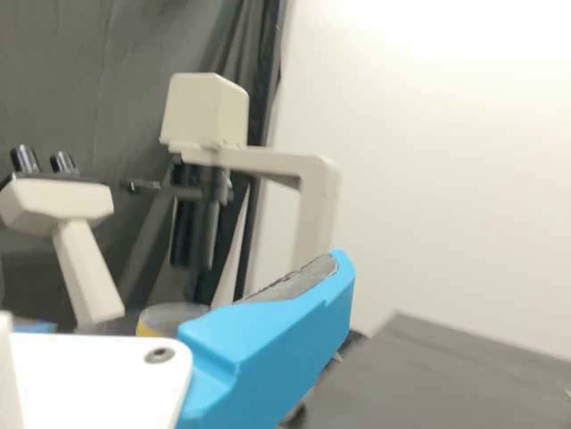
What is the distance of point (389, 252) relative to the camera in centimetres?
92.0

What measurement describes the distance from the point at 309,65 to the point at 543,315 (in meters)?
0.756

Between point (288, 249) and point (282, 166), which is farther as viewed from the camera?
point (288, 249)

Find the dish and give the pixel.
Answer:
(171, 314)

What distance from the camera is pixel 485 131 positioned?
834mm

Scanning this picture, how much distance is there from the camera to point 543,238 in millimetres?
785

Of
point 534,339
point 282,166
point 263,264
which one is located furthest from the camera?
point 263,264

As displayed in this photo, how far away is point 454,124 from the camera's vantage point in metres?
0.861

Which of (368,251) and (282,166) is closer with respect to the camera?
(282,166)

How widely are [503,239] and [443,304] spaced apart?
0.590ft

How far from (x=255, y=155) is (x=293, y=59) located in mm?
771

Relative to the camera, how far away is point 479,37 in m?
0.844

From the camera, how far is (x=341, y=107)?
97.5cm

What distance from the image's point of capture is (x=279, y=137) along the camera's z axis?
1049 millimetres

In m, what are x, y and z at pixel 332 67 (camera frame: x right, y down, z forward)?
(0.115, -0.357, 0.987)

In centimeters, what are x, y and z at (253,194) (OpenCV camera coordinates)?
(-8.3, -5.1, 106.6)

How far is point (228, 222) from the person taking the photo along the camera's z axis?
1119 mm

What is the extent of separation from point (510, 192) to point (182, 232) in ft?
2.293
